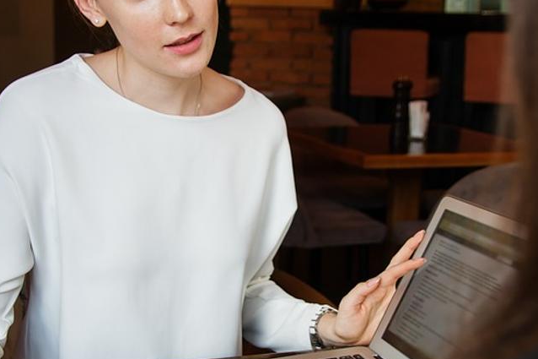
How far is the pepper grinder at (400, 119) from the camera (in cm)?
298.6
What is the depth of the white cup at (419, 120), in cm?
302.1
